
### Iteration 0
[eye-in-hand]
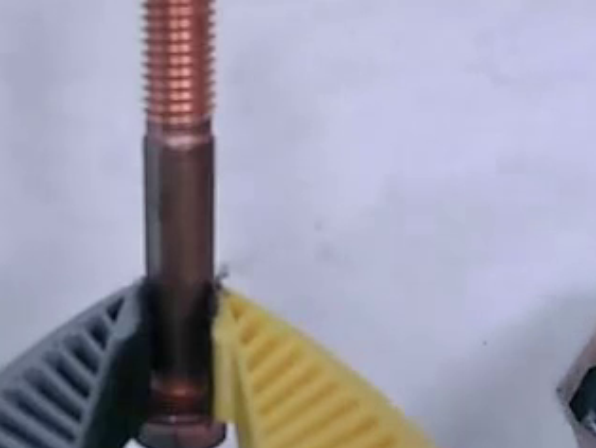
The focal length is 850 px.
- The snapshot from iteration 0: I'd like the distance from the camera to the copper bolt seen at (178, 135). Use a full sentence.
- By my estimate, the copper bolt seen at (178, 135) is 0.114m from the camera.
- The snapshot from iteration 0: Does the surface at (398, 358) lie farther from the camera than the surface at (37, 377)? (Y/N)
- Y

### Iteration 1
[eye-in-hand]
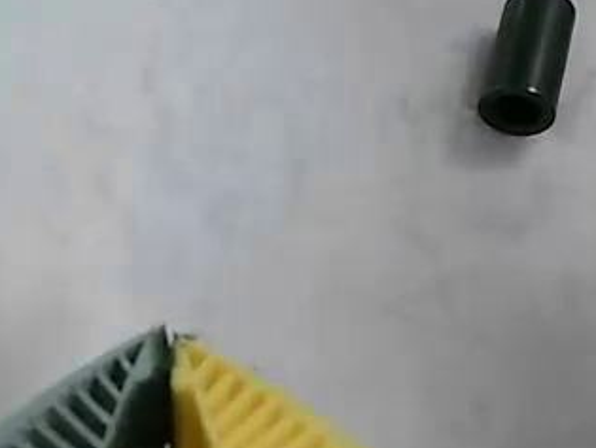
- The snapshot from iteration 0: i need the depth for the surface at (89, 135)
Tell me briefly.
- The surface at (89, 135) is at a depth of 0.181m.
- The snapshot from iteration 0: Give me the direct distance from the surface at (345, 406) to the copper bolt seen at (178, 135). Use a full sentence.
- The distance from the surface at (345, 406) to the copper bolt seen at (178, 135) is 0.041m.
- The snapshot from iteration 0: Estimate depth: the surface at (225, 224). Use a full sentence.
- By my estimate, the surface at (225, 224) is 0.194m from the camera.
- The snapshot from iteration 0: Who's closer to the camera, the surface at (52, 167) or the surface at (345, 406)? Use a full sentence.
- Depth-wise, of the surface at (52, 167) and the surface at (345, 406), the nearer is the surface at (345, 406).
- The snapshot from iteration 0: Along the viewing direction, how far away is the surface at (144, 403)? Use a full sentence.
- The distance between the lens and the surface at (144, 403) is 0.121m.
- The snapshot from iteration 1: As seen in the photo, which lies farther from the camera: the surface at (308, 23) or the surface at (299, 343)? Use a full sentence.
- Comparing the surface at (299, 343) and the surface at (308, 23), the more distant object is the surface at (308, 23).
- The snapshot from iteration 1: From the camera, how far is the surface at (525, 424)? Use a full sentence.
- From where the picture was taken, the surface at (525, 424) is about 0.184m away.
